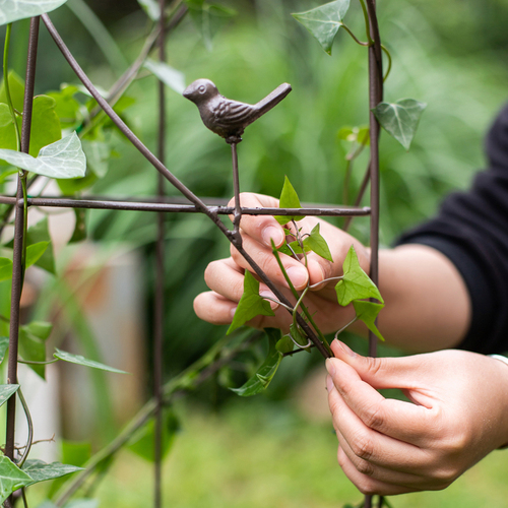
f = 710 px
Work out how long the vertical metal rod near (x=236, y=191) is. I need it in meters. 0.062
